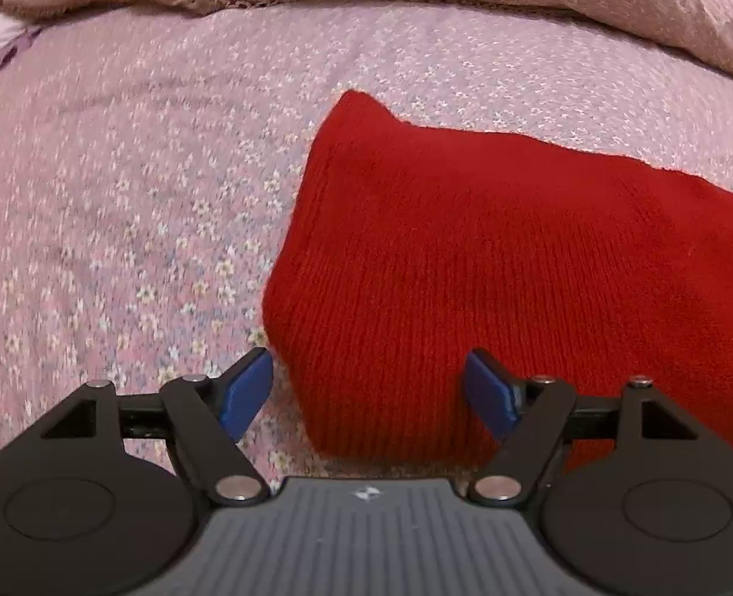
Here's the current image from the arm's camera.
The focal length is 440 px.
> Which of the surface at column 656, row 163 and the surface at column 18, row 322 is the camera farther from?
The surface at column 656, row 163.
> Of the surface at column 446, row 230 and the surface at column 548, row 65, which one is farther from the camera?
The surface at column 548, row 65.
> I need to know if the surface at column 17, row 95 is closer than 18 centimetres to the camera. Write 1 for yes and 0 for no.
0
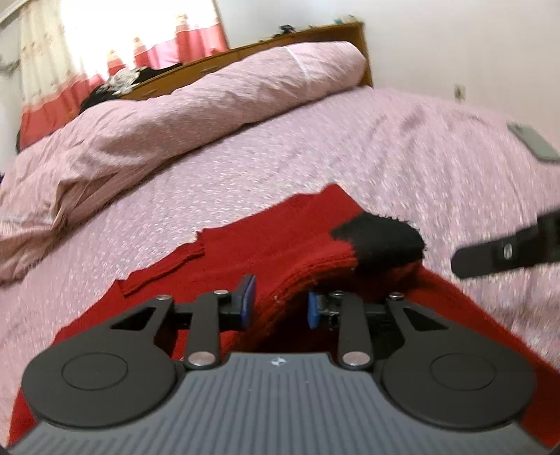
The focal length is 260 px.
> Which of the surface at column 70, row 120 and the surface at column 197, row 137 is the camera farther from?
The surface at column 70, row 120.
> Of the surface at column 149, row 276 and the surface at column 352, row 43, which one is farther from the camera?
The surface at column 352, row 43.
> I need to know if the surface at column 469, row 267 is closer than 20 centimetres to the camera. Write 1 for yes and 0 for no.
1
